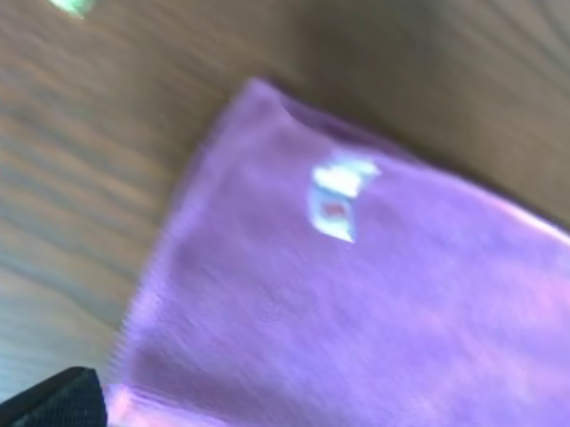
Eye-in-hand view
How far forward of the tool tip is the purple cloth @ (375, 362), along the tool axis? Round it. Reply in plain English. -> The axial distance from the jaws to the purple cloth @ (375, 362) is 5in.
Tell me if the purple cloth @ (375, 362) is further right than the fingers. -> yes
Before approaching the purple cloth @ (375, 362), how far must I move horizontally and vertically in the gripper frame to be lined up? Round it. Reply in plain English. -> Aligning the claw with the purple cloth @ (375, 362) in the end effector's frame takes 1in right and 4in down.
